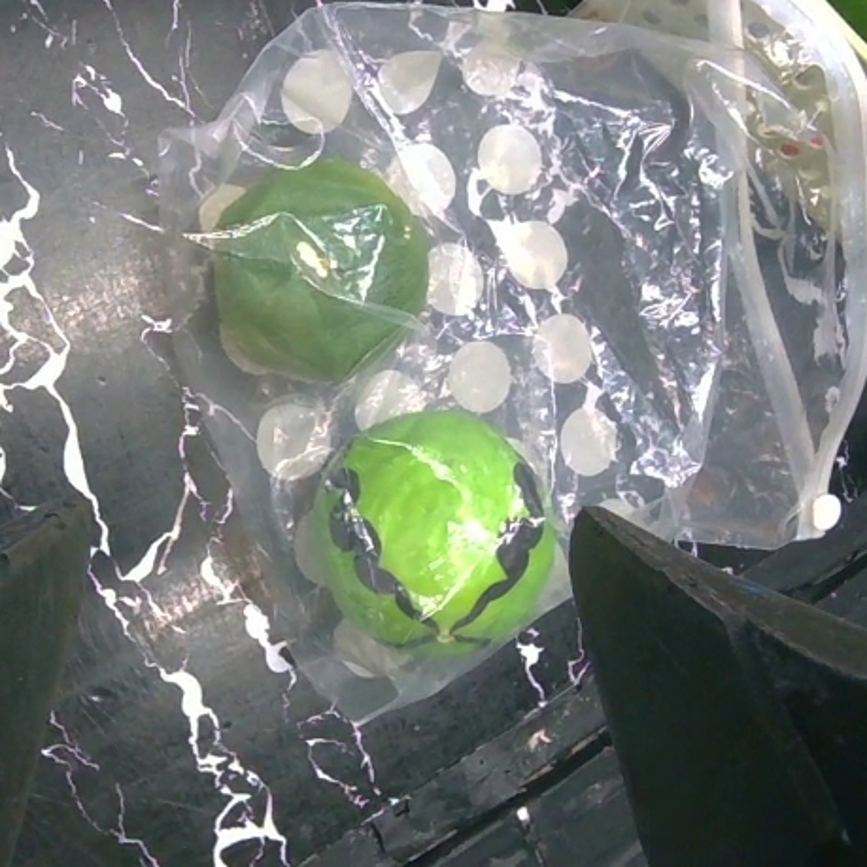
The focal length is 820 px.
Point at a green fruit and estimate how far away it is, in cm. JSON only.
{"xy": [322, 244], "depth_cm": 24.9}
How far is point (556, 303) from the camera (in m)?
0.347
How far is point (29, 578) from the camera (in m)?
0.121
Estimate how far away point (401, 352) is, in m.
0.322
